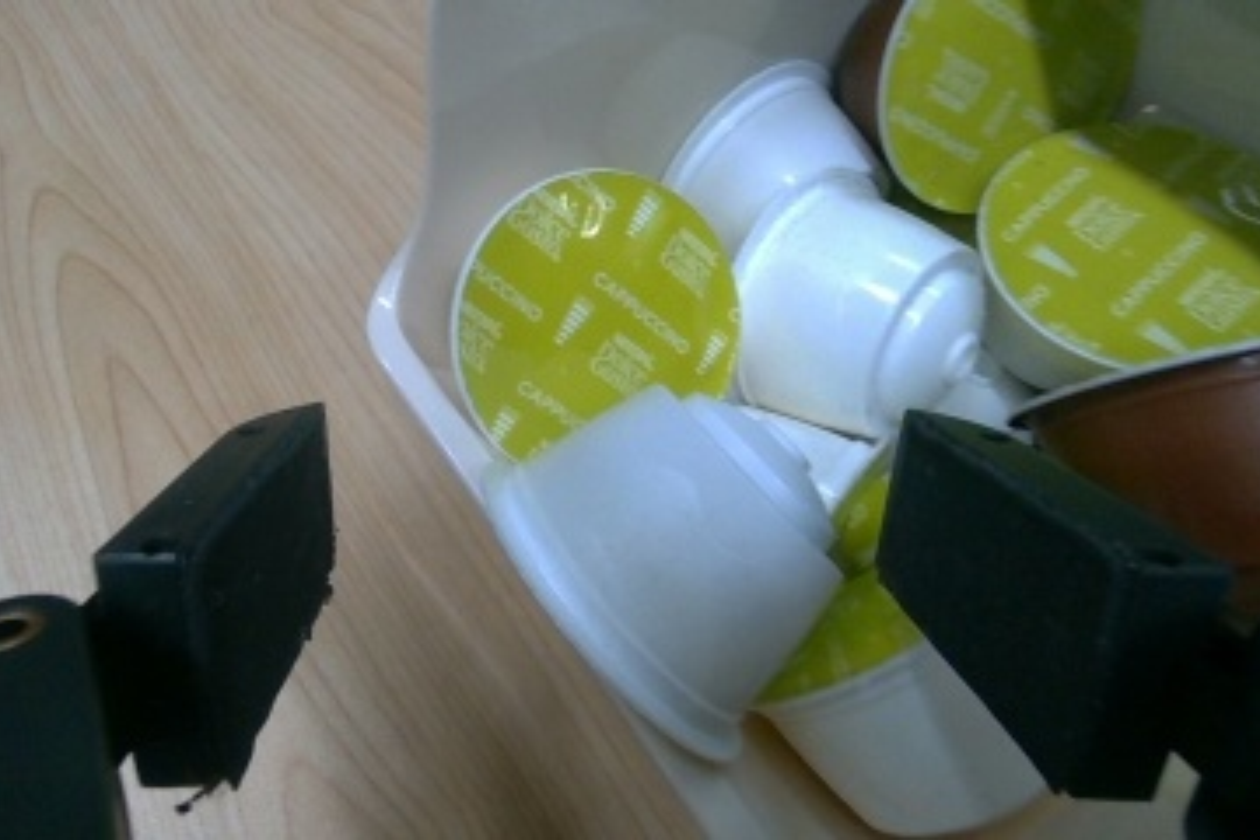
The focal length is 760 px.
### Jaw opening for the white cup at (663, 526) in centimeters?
~4.1 cm

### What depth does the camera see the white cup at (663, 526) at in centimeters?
~9.5 cm

